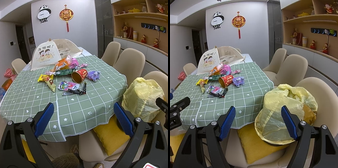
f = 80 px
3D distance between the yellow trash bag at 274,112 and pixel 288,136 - 101 mm.
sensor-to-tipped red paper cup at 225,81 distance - 460 mm.
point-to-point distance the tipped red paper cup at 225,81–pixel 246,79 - 153 mm.
